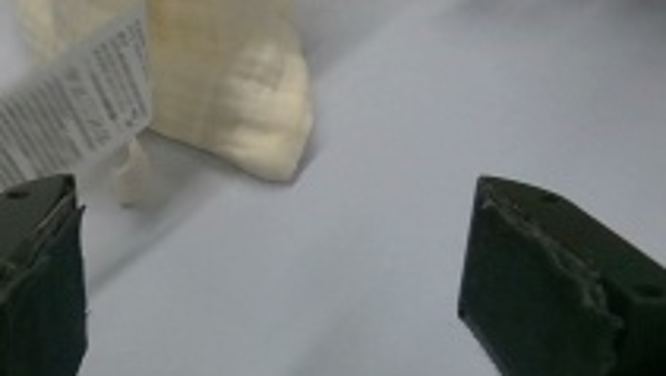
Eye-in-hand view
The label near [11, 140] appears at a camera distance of 144 millimetres.
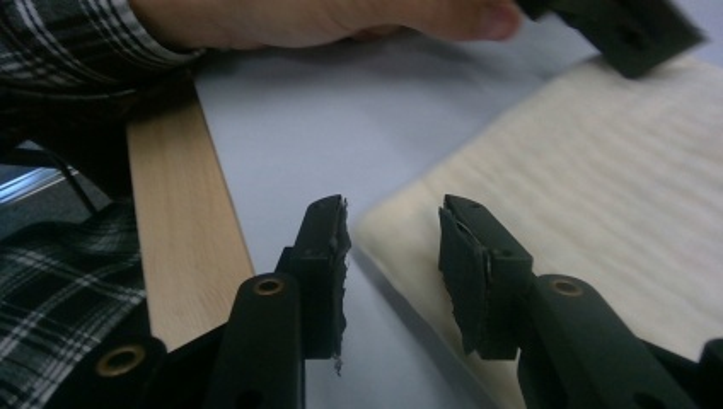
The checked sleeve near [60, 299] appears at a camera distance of 206 millimetres.
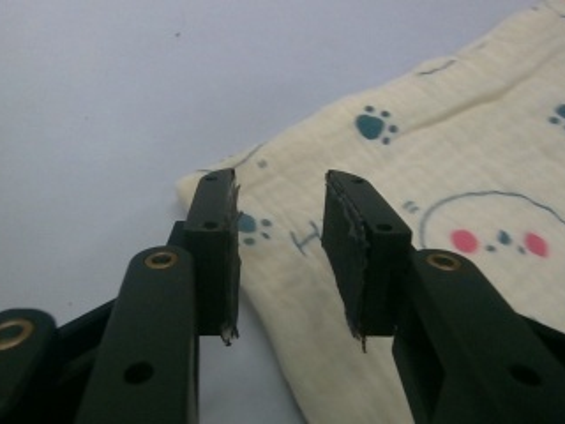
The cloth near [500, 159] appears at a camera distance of 149 millimetres.
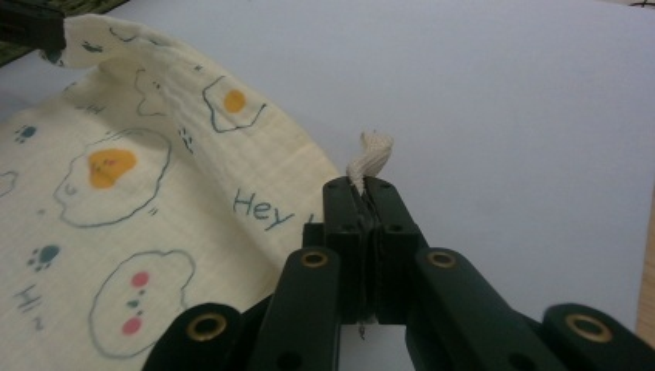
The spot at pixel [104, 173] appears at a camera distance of 212 millimetres.
